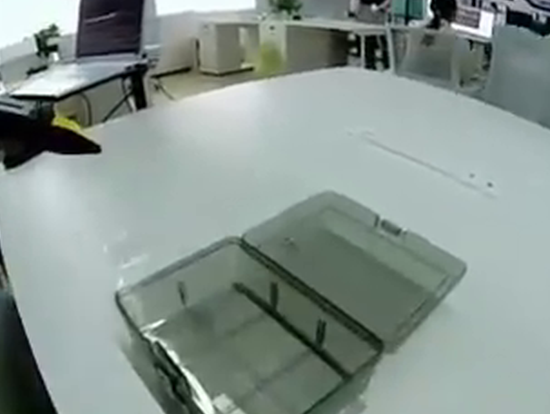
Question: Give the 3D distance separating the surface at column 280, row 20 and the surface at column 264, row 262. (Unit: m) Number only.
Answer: 4.114

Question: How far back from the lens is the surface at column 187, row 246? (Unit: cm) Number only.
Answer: 39.3

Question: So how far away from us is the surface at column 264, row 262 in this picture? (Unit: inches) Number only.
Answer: 12.1

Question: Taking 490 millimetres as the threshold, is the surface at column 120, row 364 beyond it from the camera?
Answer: No

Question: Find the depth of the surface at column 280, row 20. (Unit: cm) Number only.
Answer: 384.8

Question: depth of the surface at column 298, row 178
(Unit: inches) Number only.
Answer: 20.7

